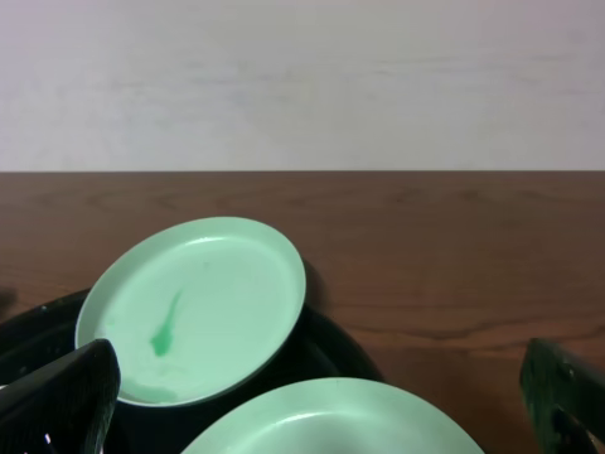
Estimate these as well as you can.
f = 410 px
How far is the back plate near [193, 309] laterally from where the fingertips are, in inches? No need to be exact.

4 in to the left

Looking down the gripper's axis, how far ahead of the tips is the back plate near [193, 309], in inches? No need to be exact.

roughly 8 in

